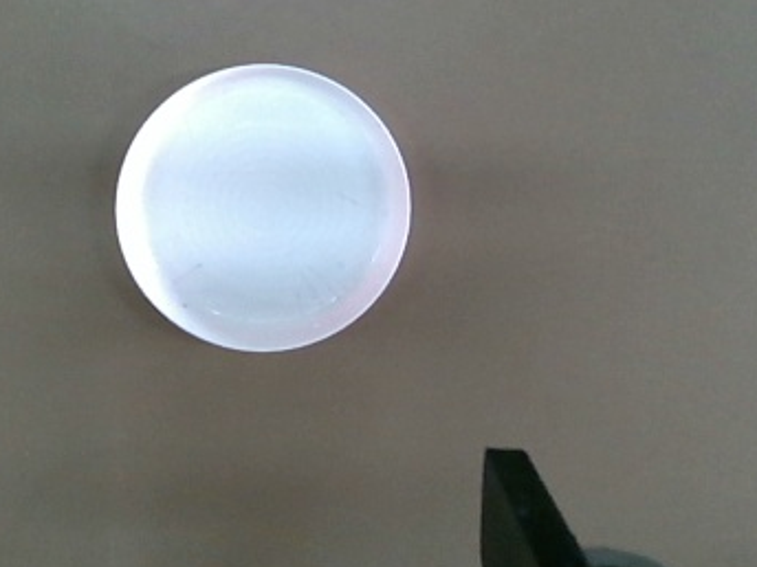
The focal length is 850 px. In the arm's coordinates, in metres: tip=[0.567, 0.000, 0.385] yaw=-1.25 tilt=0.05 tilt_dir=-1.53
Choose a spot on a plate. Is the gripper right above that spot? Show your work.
Plate: at (265, 183)
Going straight down, the gripper lands at: (245, 174)
Offset right in the picture ≈ 0.013 m
Offset up in the picture ≈ -0.006 m
Picture right, in the arm's axes = (cos(yaw), sin(yaw)) = (cos(-1.25), sin(-1.25)) = (0.315, -0.949)
Picture up, in the arm's axes = (-sin(yaw), cos(yaw)) = (0.949, 0.315)
Move = offset right × picture right + offset up × picture up = 0.013 × (0.315, -0.949) + (-0.006) × (0.949, 0.315) = (-0.002, -0.014) m
Goal = tip + move = (0.567, 0.000) + (-0.002, -0.014) = (0.565, -0.014) m
Distance to move = √((-0.002)² + (-0.014)²) = 0.014 m
Lined up (within 0.02 m)? 0.014 < 0.02, so yes
